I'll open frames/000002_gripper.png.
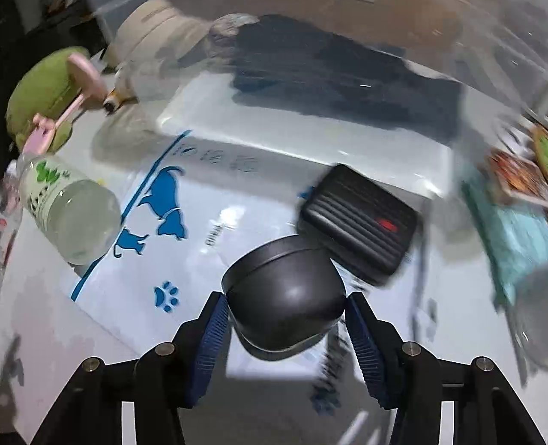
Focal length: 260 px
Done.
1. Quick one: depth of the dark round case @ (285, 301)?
9.4 cm
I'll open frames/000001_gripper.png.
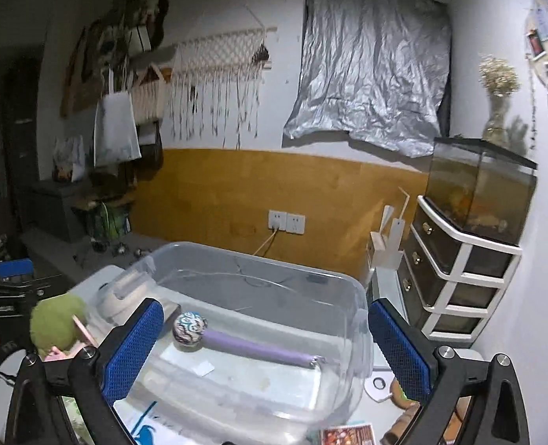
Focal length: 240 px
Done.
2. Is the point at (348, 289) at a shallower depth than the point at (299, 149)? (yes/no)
yes
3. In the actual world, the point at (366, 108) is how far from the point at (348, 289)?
81.2 cm
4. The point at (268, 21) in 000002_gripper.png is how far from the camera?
25.2 cm
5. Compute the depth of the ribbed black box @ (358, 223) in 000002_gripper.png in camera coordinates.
16.0 cm
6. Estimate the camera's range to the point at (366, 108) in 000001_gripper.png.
87.4 cm
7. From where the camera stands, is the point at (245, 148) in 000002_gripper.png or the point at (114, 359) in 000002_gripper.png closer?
the point at (114, 359) in 000002_gripper.png
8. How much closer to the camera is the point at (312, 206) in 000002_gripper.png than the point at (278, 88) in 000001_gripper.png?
76.3 cm
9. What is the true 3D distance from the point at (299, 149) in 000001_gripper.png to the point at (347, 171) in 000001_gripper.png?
21.9 cm
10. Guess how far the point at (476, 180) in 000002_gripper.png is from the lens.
18.7 cm
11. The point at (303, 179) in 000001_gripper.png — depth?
102.0 cm
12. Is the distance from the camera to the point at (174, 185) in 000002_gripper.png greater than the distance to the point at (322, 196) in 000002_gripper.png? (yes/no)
yes
